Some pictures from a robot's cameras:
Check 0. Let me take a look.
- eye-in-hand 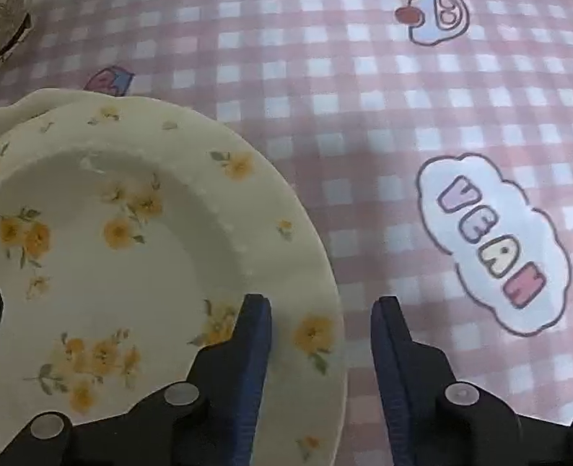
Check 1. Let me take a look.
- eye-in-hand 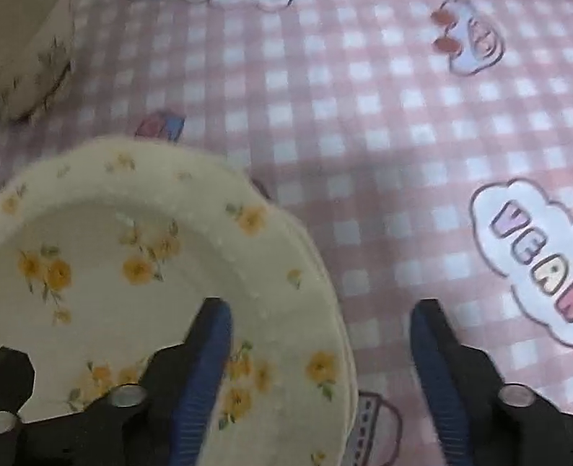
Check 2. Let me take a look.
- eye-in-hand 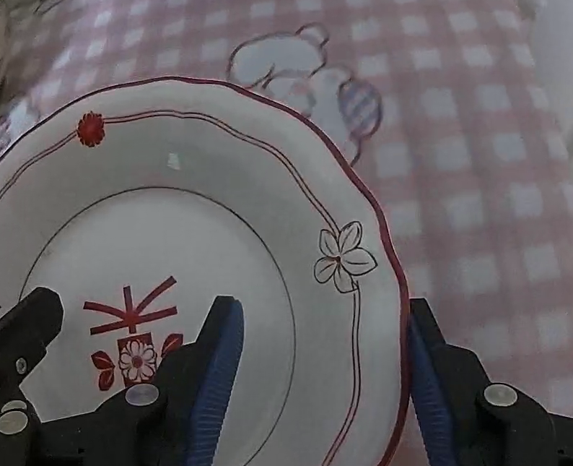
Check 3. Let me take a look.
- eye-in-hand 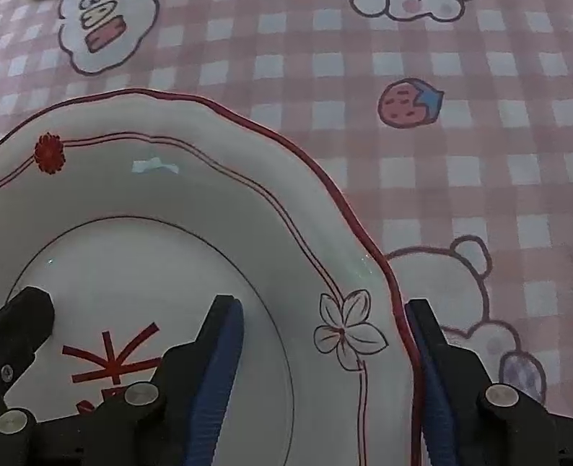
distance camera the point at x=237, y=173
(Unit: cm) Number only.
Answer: 13.0
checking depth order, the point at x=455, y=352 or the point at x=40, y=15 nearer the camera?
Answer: point at x=455, y=352
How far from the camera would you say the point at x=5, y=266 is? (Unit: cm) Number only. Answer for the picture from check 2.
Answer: 15.5
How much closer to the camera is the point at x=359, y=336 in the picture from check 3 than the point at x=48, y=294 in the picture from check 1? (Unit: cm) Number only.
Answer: 8.5
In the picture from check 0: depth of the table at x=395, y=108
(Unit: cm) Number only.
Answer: 21.5
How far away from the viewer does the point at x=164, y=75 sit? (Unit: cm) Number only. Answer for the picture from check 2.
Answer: 20.0
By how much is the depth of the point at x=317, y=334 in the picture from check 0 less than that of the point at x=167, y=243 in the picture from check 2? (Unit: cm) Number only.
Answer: 3.8
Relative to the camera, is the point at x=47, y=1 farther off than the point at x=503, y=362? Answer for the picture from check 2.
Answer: yep
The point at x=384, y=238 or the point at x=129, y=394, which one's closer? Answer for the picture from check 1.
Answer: point at x=129, y=394
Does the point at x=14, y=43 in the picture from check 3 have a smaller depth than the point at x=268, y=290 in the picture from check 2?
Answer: nope
